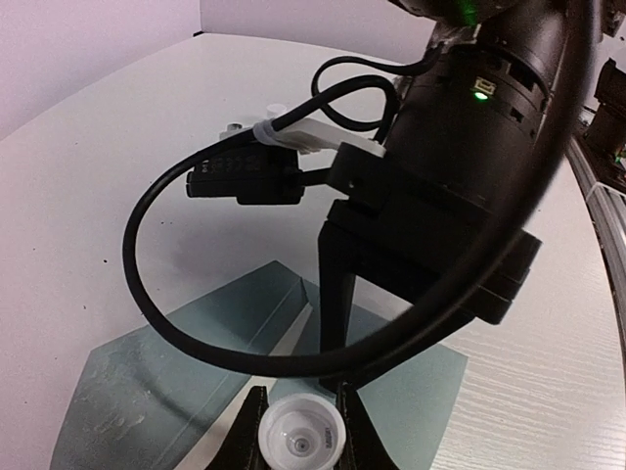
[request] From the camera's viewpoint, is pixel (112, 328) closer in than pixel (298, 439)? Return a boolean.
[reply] False
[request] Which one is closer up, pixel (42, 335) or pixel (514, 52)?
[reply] pixel (514, 52)
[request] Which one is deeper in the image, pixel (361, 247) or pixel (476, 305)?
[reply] pixel (361, 247)
